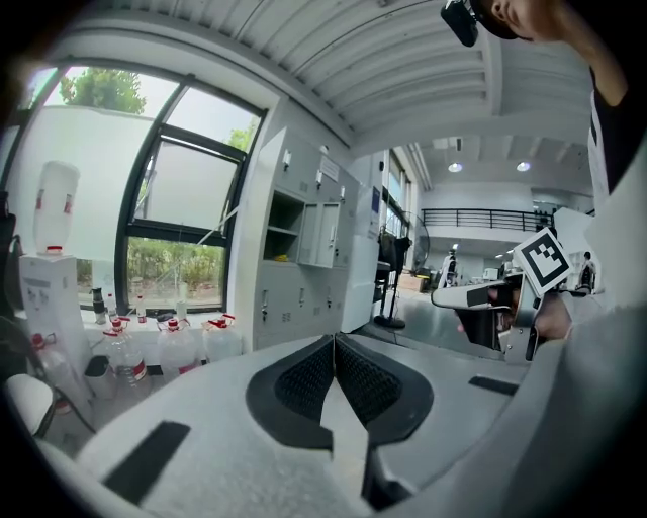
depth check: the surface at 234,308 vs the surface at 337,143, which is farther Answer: Looks like the surface at 337,143.
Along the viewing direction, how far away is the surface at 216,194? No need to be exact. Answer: The camera is 4 ft from the surface at 216,194.
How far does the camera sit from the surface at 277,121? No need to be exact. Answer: 4 ft.
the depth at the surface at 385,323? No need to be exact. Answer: 6 ft or so.
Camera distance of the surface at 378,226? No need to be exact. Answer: Roughly 9 ft.
